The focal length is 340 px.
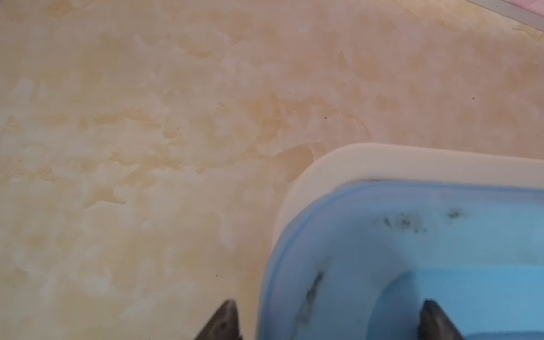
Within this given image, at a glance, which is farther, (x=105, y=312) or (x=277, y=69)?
(x=277, y=69)

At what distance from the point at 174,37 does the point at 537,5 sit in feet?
1.35

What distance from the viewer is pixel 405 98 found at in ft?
1.01

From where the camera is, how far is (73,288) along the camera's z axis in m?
0.27

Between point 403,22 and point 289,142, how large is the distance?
0.17 metres

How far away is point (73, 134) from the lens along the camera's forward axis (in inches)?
11.22

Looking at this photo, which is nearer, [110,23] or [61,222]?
[61,222]

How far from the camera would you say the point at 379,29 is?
0.32 meters

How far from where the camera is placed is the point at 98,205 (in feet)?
0.91

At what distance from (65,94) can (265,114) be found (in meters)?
0.15

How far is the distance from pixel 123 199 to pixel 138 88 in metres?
0.08

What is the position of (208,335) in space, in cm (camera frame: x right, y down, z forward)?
(-1.4, 3.5, 8.7)

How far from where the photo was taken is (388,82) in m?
0.31

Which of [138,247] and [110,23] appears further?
[110,23]

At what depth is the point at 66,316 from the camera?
0.27 m

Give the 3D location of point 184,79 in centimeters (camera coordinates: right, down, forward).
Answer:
(-7.2, -7.3, 29.6)

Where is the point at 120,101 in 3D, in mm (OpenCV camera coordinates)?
(-118, -54, 291)

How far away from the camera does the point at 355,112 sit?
302mm

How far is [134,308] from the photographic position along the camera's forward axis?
0.27 meters

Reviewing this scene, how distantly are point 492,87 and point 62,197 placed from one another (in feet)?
1.28

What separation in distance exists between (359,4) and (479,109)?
157mm
